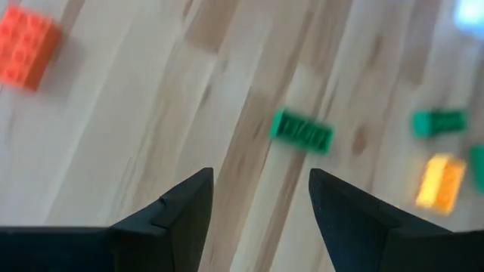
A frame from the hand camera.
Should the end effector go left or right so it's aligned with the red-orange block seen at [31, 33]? Should be left.
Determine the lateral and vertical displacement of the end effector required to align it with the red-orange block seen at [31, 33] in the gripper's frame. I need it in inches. Shift 7.3 in left and 2.7 in up.
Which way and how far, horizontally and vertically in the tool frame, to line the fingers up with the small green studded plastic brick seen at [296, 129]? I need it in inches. Go 1.8 in right and 1.0 in down.
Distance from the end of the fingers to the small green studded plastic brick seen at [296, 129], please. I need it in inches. 6.2 in from the fingertips.
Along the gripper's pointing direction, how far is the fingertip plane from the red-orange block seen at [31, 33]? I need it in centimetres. 12.1 cm from the fingertips.
